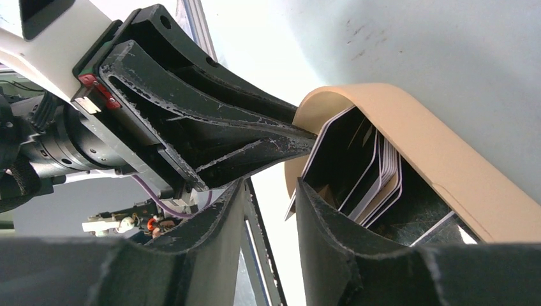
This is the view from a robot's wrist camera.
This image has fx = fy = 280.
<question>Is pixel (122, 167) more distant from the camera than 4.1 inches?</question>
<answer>yep</answer>
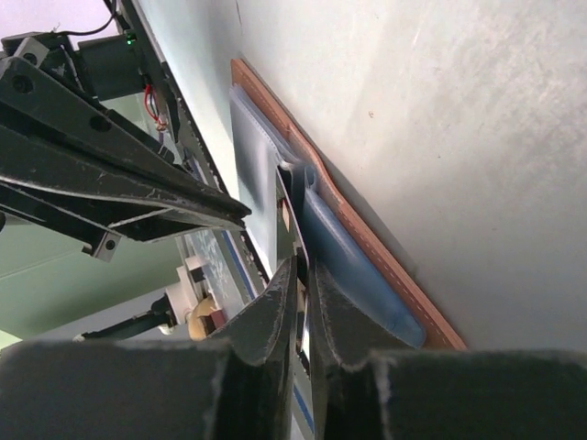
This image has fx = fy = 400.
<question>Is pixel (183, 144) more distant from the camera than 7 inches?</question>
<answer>yep</answer>
